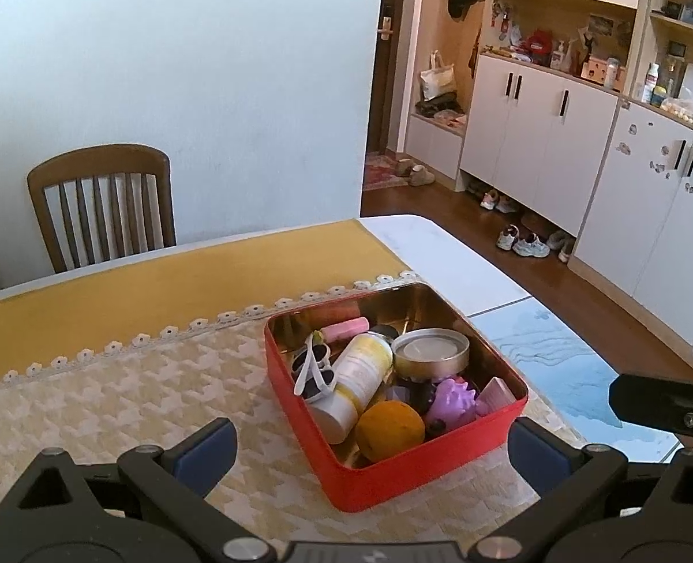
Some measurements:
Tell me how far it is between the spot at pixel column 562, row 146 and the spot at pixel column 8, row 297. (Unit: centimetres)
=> 232 cm
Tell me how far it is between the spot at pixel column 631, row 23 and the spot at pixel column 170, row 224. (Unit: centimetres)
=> 238 cm
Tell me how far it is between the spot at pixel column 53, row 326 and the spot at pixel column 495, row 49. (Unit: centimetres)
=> 267 cm
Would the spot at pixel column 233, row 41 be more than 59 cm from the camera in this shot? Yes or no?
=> yes
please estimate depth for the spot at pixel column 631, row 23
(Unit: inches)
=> 64 in
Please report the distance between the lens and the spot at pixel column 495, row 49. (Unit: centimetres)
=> 228 cm
